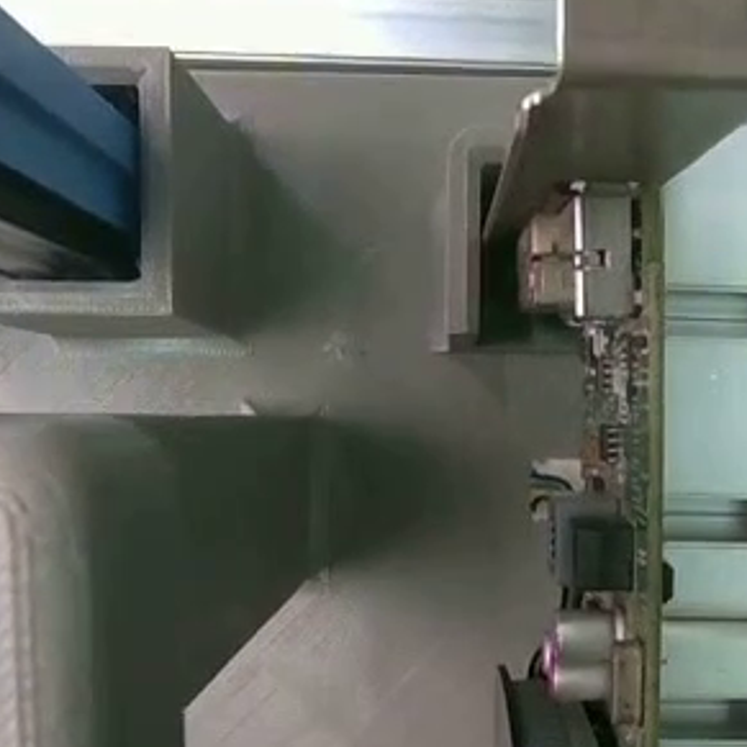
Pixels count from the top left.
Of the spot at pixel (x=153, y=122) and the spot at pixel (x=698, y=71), the spot at pixel (x=698, y=71) is higher.
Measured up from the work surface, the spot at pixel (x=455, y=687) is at 0.0 cm.
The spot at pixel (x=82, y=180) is 5.5 cm above the work surface.
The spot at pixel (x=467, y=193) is 4.2 cm above the work surface.
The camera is 19.1 cm above the work surface.
